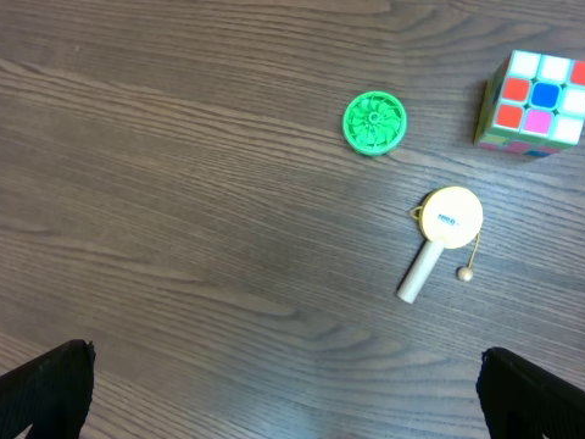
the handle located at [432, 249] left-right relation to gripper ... right
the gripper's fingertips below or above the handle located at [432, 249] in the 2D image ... below
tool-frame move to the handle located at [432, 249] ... 115 mm right, 89 mm down and 206 mm forward
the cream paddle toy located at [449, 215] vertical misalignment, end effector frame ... 62 mm down
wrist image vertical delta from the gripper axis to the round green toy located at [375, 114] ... 8 mm up
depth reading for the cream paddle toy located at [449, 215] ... 314 mm
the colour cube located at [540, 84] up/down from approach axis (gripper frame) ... 38 mm up
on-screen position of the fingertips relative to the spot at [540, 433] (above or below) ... above
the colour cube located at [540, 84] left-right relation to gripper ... right
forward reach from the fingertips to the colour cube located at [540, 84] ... 211 mm
